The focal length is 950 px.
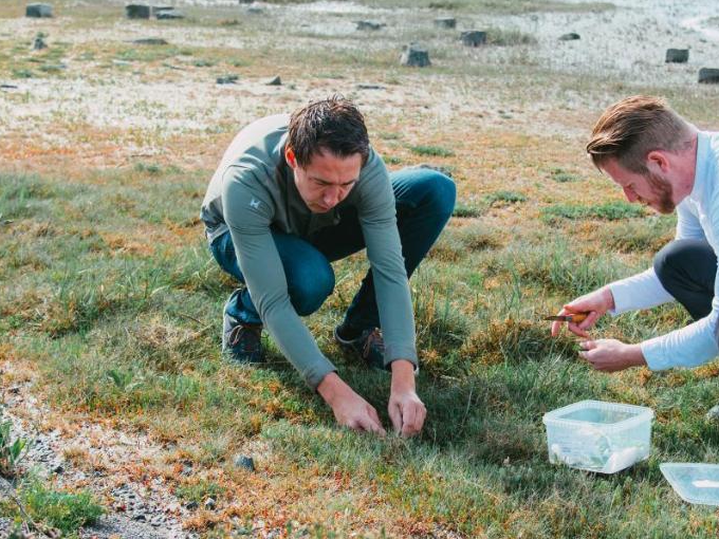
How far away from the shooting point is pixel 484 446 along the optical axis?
4.02 m

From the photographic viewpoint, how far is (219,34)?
23.8m

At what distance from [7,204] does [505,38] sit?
17657 mm

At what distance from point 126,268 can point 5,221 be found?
1.52 m

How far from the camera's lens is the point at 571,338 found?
201 inches

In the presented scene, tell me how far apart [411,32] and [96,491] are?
2236cm

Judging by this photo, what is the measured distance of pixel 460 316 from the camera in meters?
5.25

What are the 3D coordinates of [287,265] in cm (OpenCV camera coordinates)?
(-34, -2, 456)

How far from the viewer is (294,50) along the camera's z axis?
20609 mm

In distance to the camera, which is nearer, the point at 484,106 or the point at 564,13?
the point at 484,106

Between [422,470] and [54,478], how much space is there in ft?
4.65

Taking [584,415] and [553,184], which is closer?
[584,415]

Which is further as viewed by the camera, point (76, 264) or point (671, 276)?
point (76, 264)

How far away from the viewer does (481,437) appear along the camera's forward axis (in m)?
4.14

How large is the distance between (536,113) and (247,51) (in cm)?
864

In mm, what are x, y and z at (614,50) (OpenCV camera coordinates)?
(5896, -5061, 21715)

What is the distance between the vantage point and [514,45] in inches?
876

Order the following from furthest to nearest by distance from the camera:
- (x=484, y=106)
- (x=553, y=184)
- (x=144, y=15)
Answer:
(x=144, y=15) → (x=484, y=106) → (x=553, y=184)

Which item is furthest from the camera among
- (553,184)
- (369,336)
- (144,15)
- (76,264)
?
(144,15)

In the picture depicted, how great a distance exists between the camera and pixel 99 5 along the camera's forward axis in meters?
31.8

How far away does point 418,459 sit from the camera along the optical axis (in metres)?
3.86

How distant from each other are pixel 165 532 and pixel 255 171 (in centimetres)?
162

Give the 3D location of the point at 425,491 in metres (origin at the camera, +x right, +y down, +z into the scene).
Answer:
(0.26, 0.86, 3.64)
